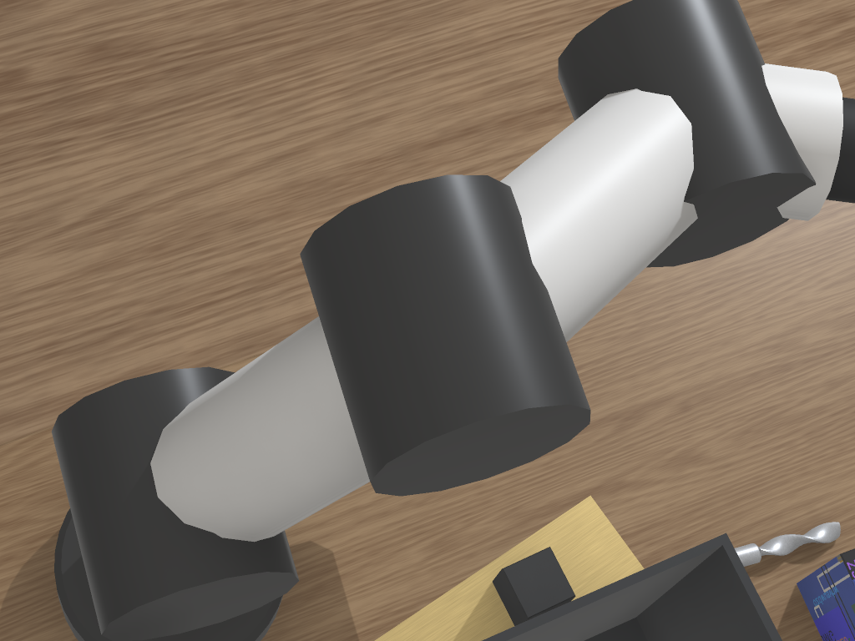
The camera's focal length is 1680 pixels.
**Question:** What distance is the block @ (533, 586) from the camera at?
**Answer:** 0.96m

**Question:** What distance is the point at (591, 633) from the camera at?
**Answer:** 0.96m

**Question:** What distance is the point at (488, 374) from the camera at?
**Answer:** 0.67m

